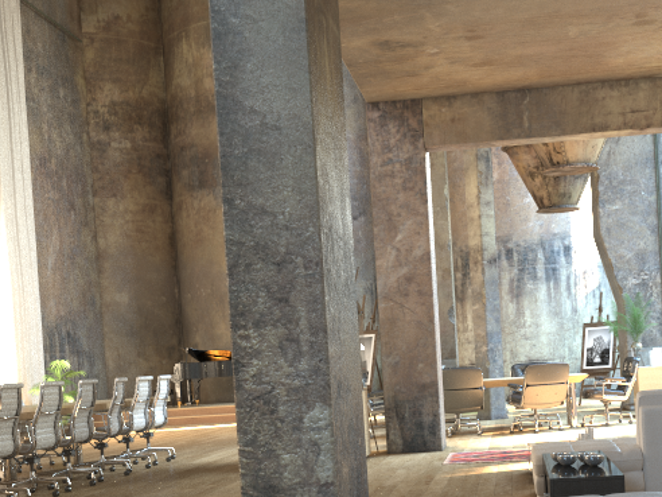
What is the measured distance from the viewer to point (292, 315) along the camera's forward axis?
5.37 m

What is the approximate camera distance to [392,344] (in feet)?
42.6

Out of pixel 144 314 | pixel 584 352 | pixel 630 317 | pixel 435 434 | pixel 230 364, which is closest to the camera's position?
pixel 435 434

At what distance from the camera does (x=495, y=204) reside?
86.5 ft

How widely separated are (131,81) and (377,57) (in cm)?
1829

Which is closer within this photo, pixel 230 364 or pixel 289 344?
pixel 289 344

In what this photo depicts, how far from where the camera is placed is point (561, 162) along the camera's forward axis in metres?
17.3

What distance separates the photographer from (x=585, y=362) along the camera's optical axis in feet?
71.8

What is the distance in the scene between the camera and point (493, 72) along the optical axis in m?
12.2

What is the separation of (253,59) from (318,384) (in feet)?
4.87

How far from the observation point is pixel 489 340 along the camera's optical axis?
18.8 m

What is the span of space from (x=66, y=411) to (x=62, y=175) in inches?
607

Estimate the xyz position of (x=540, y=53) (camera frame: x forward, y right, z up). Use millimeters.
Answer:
(11545, 1995, 1833)

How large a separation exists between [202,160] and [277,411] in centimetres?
2281

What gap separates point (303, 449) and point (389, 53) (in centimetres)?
656

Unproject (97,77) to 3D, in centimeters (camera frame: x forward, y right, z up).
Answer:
(2839, -538, 388)

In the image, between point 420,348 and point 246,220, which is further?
point 420,348

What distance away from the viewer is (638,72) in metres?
12.5

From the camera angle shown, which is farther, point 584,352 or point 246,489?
point 584,352

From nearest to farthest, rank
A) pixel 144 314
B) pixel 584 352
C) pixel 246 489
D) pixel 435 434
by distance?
1. pixel 246 489
2. pixel 435 434
3. pixel 584 352
4. pixel 144 314

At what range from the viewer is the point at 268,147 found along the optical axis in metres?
5.45

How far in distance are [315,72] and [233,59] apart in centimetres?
38

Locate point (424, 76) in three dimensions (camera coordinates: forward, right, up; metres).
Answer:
(12.20, 0.94, 1.70)
